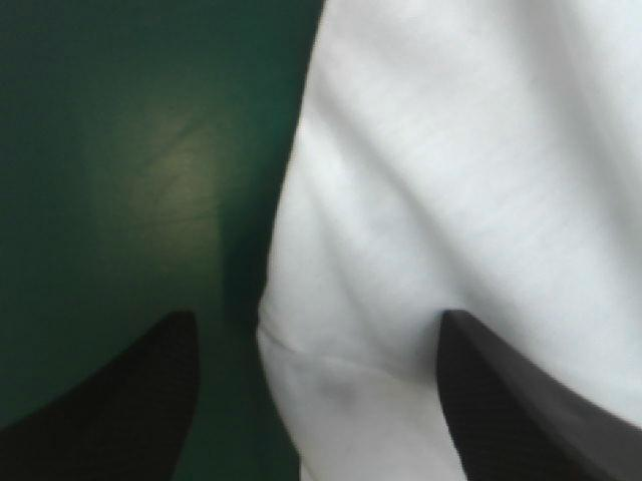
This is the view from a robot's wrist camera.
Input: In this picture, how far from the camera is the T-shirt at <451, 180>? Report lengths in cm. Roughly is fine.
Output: 11 cm
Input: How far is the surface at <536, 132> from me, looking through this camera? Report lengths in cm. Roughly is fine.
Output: 11 cm
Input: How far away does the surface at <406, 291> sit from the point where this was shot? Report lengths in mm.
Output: 120 mm
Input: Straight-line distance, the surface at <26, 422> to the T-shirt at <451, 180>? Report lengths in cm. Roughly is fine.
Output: 9 cm
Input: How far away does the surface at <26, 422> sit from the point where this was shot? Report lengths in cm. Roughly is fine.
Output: 7 cm
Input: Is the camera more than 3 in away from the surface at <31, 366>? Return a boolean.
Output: true
